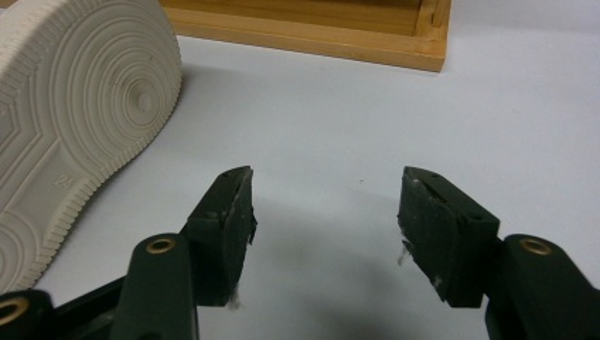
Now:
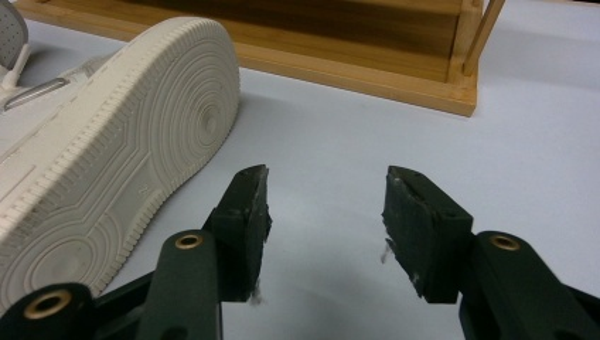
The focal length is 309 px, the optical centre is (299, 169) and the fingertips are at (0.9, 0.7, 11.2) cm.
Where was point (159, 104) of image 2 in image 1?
[59, 80]
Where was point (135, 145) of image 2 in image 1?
[34, 130]
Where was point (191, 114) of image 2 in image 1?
[112, 90]
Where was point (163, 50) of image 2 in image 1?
[51, 13]
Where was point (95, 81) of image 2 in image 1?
out of view
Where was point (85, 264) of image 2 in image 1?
out of view
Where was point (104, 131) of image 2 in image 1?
out of view
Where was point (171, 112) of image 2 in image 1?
[82, 89]
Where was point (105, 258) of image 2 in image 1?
[19, 260]
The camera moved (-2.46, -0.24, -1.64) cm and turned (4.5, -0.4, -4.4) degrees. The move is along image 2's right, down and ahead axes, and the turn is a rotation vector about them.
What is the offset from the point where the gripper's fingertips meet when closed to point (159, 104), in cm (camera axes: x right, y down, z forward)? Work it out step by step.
In image 1: (59, 80)
Lens distortion: small
Corrected for the turn = (59, 80) rotated by (-4.5, 0.4, 4.4) degrees = (74, 89)
Disparity in x = 74 − 159 = -85 px
Pixels from centre = 74 − 299 = -225 px
Depth = (focal length × move right − pixels from centre × move ahead) / disparity = (309 × (-2.46) − (-225) × (-1.64)) / (-85) = (-760.14 − 369) / (-85) = -1129.14 / (-85) = 13.3 cm
Right of the camera = (x − centre x) × depth / focal length = (159 − 299) × 13.3 / 309 = -6.0 cm
Down from the camera = (y − centre y) × depth / focal length = (104 − 169) × 13.3 / 309 = -2.8 cm
Offset = (right, down, depth) − fingertips = (-6.0, -2.8, 13.3) − (0.9, 0.7, 11.2) = (-6.9, -3.5, 2.1) cm
Between the fingers? no
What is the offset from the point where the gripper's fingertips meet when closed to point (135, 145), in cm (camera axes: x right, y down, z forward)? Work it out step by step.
In image 1: (34, 130)
Lens distortion: small
Corrected for the turn = (34, 130) rotated by (-4.5, 0.4, 4.4) degrees = (43, 135)
Disparity in x = 43 − 135 = -92 px
Pixels from centre = 43 − 299 = -256 px
Depth = (focal length × move right − pixels from centre × move ahead) / disparity = (309 × (-2.46) − (-256) × (-1.64)) / (-92) = (-760.14 − 419.84) / (-92) = -1179.98 / (-92) = 12.8 cm
Right of the camera = (x − centre x) × depth / focal length = (135 − 299) × 12.8 / 309 = -6.8 cm
Down from the camera = (y − centre y) × depth / focal length = (145 − 169) × 12.8 / 309 = -1.0 cm
Offset = (right, down, depth) − fingertips = (-6.8, -1.0, 12.8) − (0.9, 0.7, 11.2) = (-7.7, -1.7, 1.6) cm
Between the fingers? no
